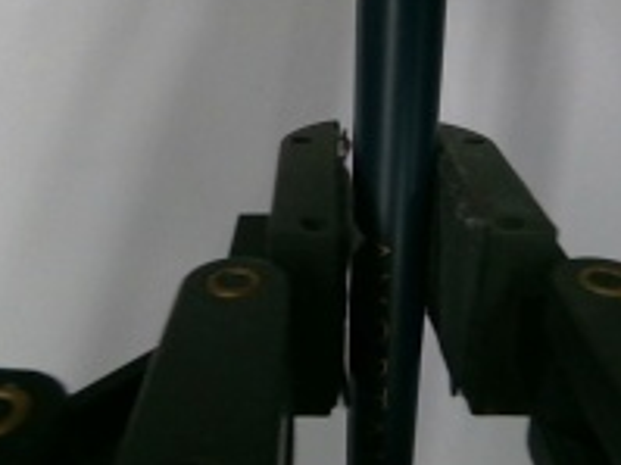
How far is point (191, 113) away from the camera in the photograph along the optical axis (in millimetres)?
167

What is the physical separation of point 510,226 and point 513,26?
0.341 ft

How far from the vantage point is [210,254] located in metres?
0.157

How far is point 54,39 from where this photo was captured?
0.176 metres

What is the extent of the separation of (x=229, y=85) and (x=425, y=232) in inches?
3.59

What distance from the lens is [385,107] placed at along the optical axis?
0.089 m

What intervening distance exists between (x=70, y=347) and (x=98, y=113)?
0.057m

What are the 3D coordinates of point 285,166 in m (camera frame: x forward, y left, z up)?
(0.094, 0.003, 0.009)

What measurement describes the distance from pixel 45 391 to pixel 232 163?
10.3 centimetres

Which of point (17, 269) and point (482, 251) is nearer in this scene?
point (482, 251)

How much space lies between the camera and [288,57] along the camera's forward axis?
0.551 ft

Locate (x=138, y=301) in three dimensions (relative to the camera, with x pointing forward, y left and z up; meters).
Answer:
(0.157, 0.039, -0.015)

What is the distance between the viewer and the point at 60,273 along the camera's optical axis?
160 mm

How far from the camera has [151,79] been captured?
0.558 feet

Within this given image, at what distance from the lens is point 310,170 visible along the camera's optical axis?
0.092 meters

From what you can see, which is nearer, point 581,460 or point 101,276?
point 581,460

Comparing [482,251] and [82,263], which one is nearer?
[482,251]

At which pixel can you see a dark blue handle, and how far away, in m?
(400, 42), 0.088 m
